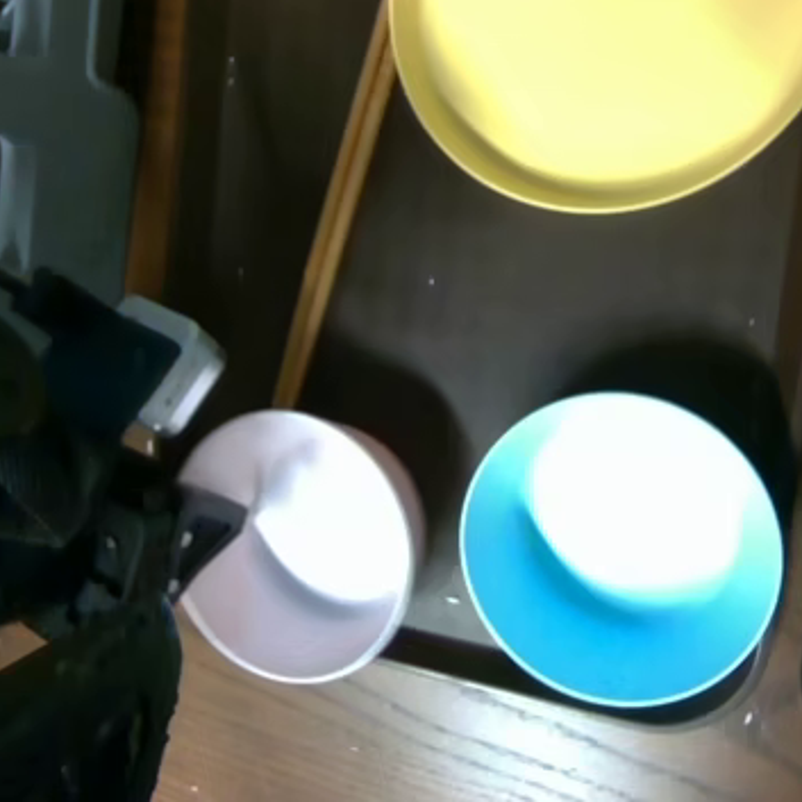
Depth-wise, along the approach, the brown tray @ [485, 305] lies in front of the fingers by 9.7 inches.
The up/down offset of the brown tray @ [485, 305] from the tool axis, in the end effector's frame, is 1.3 inches down.
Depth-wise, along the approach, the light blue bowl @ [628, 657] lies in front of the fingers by 6.2 inches.
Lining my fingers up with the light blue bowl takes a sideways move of 2.3 inches right.
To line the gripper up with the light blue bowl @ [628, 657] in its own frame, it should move 2.3 inches right and 6.1 inches down.
